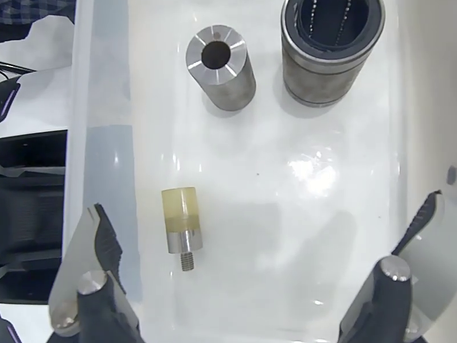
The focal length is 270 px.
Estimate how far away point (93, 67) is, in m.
0.126
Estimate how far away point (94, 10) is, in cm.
12.6
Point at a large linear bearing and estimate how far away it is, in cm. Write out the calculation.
Position in the image: (333, 50)
Edge pixels: (281, 12), (365, 60)
Span in the image = sqrt((365 - 281)^2 + (60 - 12)^2) = 97 px
Real span ≈ 4.9 cm
Distance from the camera = focal length * real span / span in the image = 270 * 4.9 / 97 = 13.6 cm
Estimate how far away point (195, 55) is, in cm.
16.2
